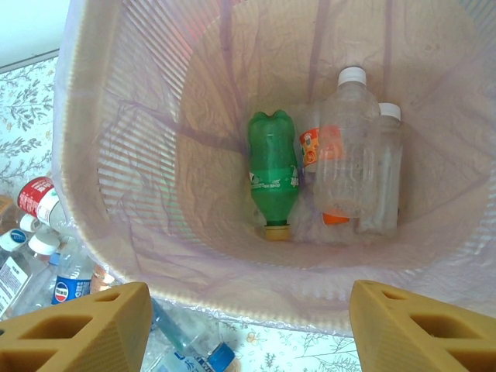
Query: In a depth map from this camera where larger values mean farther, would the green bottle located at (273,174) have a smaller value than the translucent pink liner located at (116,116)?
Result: No.
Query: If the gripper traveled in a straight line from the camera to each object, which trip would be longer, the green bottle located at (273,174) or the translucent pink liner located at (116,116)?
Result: The green bottle.
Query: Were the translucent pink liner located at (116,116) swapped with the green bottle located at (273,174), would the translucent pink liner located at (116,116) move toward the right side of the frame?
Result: Yes.
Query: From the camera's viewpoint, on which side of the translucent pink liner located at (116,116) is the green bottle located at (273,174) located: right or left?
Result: Right.
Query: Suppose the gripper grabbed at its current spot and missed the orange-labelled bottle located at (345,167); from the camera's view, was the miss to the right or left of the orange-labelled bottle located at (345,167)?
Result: Left.
